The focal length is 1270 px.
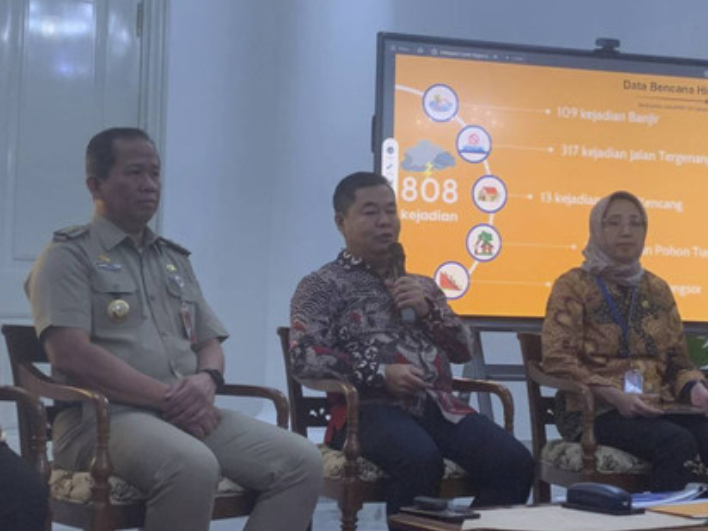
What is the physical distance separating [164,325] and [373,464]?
66 cm

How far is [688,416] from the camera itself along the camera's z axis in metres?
3.75

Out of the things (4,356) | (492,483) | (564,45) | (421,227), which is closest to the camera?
(492,483)

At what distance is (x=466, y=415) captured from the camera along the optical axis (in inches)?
139

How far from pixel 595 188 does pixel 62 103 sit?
2.22 meters

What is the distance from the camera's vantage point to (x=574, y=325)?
3769 mm

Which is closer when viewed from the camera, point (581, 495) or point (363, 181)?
point (581, 495)

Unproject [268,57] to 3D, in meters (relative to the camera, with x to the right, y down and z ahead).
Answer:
(-0.38, -0.92, 5.64)

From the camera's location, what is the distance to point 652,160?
456 cm

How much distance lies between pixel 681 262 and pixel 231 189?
2.00 m

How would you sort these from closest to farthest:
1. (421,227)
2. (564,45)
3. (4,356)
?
(421,227), (4,356), (564,45)

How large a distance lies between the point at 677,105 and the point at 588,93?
14.1 inches

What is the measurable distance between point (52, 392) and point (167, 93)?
2.64 meters

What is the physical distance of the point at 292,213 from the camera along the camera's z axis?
4871 mm

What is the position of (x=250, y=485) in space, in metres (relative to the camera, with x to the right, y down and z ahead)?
(-0.25, 0.52, 3.03)

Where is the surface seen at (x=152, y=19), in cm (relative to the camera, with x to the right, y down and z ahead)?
(-85, -104, 539)

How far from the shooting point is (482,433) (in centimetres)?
345

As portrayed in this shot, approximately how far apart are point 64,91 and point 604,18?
8.75 ft

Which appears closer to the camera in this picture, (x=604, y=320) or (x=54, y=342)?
(x=54, y=342)

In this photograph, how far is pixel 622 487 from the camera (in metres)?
3.59

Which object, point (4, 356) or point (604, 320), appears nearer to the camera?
point (604, 320)

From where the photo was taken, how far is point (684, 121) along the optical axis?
4.59 meters

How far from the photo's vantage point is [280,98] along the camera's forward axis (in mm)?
5626
